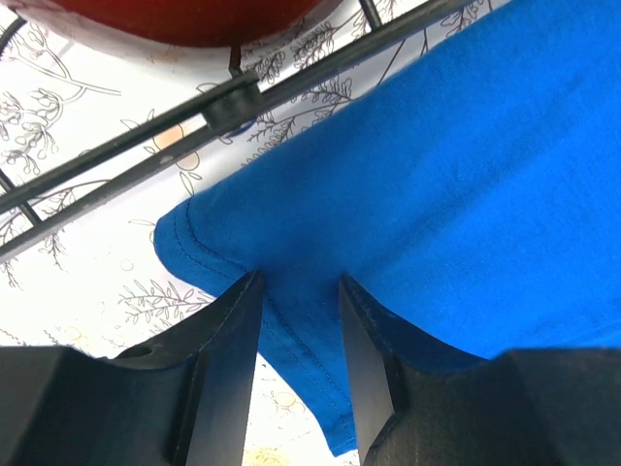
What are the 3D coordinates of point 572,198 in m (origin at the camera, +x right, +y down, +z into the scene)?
(0.091, -0.013, 0.126)

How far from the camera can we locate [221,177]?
140mm

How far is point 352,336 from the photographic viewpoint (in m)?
0.108

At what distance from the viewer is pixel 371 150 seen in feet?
0.408

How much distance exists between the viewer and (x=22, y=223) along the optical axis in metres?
0.161

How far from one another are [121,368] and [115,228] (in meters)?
0.129

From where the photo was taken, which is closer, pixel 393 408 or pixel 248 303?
pixel 393 408

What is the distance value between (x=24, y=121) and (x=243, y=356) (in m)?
0.120

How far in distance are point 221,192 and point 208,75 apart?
0.039 m

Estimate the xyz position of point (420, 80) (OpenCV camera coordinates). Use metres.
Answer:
(0.035, -0.047, 0.114)

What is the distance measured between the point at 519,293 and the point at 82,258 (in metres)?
0.179

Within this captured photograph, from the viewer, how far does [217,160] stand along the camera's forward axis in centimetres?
13.7

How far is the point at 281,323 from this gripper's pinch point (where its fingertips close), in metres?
0.021

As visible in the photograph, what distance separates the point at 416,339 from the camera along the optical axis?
83mm

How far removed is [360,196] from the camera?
13.2 cm

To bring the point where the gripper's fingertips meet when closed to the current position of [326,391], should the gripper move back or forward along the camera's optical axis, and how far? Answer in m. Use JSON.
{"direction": "forward", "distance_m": 0.022}

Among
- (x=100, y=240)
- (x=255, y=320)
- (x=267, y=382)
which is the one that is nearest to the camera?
(x=255, y=320)

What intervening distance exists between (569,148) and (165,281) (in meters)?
0.157

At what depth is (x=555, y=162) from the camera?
12.2cm

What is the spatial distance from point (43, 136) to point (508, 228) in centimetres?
17.4

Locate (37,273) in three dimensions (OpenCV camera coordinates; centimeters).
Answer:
(-12.1, 1.7, 17.2)

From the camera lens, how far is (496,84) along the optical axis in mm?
113

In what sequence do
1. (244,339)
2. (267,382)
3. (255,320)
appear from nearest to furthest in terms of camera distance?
1. (244,339)
2. (255,320)
3. (267,382)

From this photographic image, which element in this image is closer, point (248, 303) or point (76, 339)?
point (248, 303)

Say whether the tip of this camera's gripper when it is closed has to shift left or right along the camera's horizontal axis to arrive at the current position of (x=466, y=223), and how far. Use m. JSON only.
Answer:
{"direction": "right", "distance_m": 0.058}

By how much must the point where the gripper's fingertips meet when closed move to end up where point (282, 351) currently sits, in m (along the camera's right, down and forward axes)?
(-0.007, 0.032, 0.014)

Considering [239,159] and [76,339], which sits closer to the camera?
[239,159]
